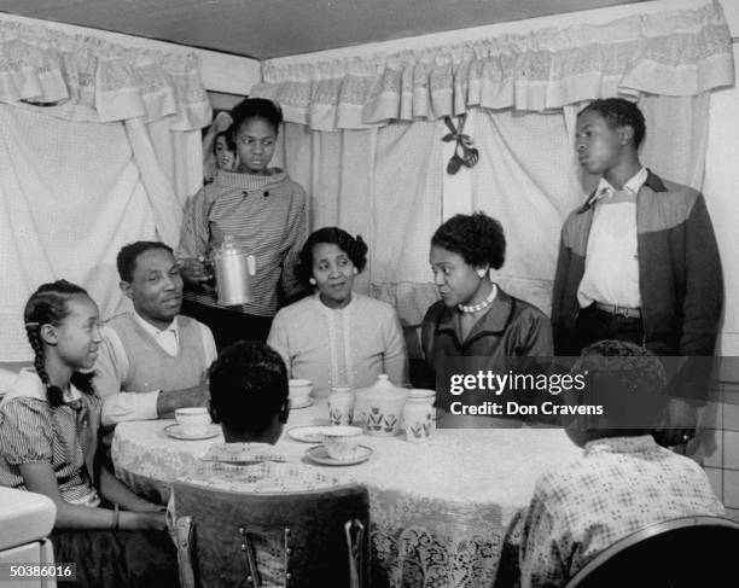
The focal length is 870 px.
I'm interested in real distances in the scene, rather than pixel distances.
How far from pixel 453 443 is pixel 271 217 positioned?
1.76m

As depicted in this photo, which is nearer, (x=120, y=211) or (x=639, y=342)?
(x=639, y=342)

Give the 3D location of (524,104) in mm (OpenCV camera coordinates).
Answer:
(585, -715, 3301)

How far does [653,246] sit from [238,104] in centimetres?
179

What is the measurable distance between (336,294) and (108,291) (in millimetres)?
1040

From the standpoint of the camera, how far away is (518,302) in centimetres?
279

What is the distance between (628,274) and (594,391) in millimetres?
1512

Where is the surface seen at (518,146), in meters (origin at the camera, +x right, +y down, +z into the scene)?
(0.58, -0.57, 3.41)

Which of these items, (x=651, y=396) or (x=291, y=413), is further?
(x=291, y=413)

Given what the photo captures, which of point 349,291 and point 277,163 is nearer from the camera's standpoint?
point 349,291

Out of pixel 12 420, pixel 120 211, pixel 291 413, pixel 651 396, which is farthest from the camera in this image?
pixel 120 211

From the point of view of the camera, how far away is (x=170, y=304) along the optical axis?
9.37 ft

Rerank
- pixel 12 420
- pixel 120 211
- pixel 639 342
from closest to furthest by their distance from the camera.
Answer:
pixel 12 420 < pixel 639 342 < pixel 120 211

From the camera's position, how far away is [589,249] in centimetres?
304

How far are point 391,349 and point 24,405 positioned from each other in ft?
4.37

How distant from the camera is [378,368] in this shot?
3066 mm

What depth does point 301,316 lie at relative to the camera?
303cm

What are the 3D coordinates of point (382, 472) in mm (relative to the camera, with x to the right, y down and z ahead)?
(26, 373, 1826)

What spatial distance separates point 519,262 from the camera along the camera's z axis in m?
3.44

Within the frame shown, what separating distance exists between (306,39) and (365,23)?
39cm

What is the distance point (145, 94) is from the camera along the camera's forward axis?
3.55 m

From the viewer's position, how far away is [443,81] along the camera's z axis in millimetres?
3490

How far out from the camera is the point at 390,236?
12.5 feet
